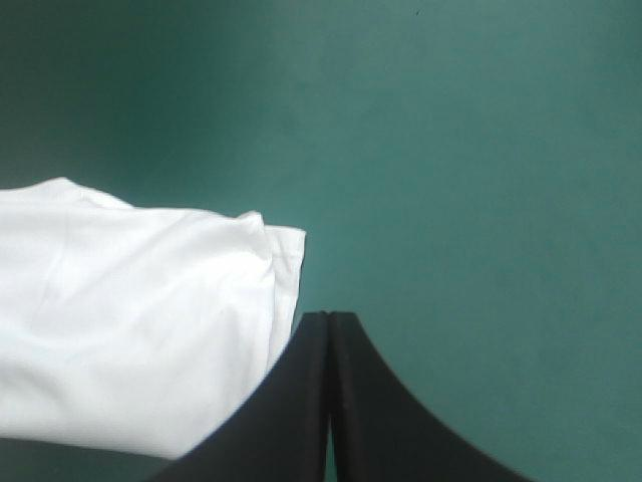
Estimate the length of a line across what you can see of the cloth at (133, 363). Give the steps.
Real size ~ 16.5 cm
Edges: (122, 450), (153, 208)
Apparent size = sqrt((153 - 122)**2 + (450 - 208)**2) = 244 px
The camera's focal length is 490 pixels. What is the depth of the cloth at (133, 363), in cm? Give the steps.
Depth = focal length * real size / apparent size = 490 * 16.5 / 244 = 33.1 cm
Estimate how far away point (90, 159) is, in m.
0.397
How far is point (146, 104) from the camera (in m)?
0.421
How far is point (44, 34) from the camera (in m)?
0.452
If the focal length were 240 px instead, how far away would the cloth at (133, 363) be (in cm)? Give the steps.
Depth = focal length * real size / apparent size = 240 * 16.5 / 244 = 16.2 cm
